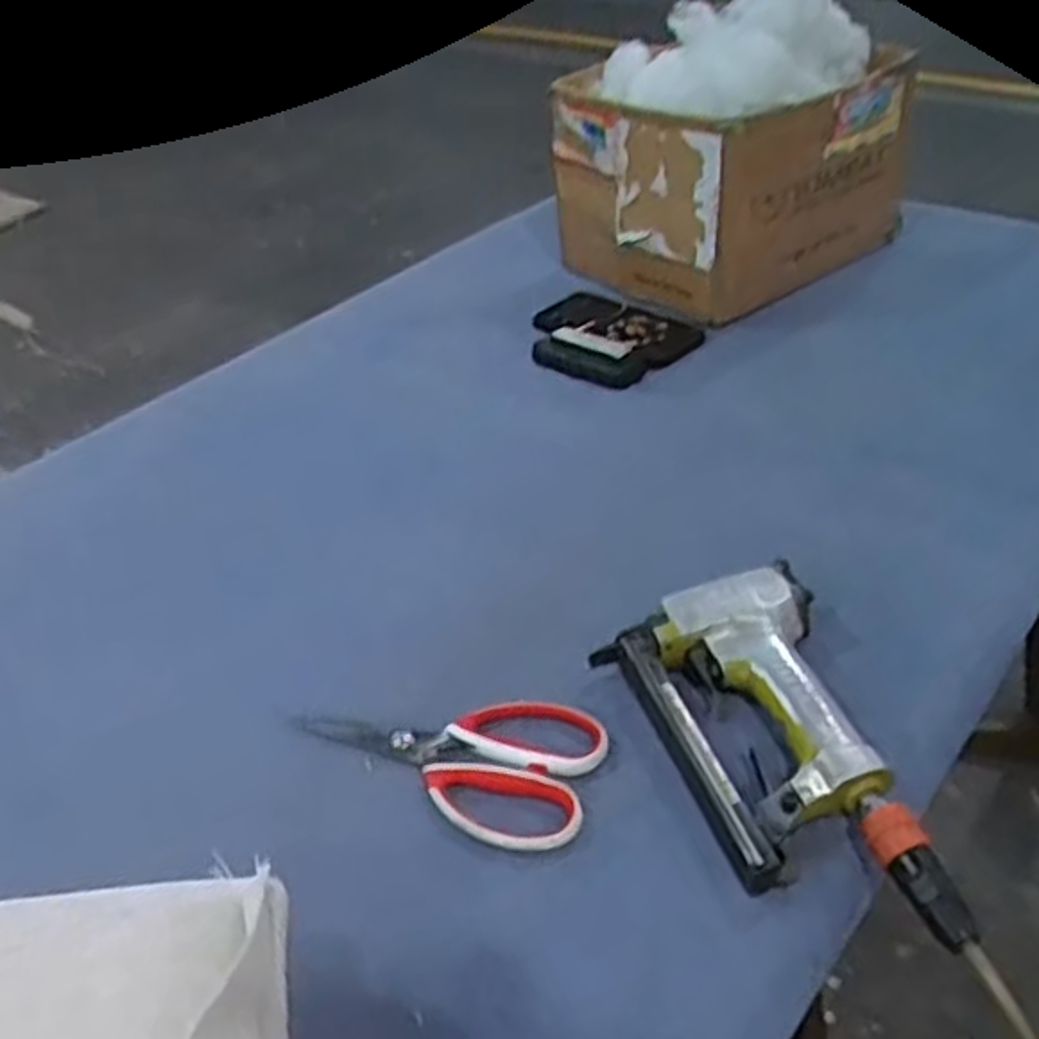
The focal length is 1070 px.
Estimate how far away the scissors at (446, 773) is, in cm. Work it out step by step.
Opposite edges: (296, 726), (604, 726)
Real size across the line of sight ≈ 17.9 cm
Size in the image = 604 − 296 = 308 px
Depth = focal length × real size / size in the image = 1070 × 17.9 / 308 = 62.2 cm
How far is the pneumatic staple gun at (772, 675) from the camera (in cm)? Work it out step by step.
Opposite edges: (677, 592), (836, 815)
Real size across the line of sight ≈ 15.9 cm
Size in the image = √((836 − 677)² + (815 − 592)²) = 274 px
Depth = focal length × real size / size in the image = 1070 × 15.9 / 274 = 62.1 cm
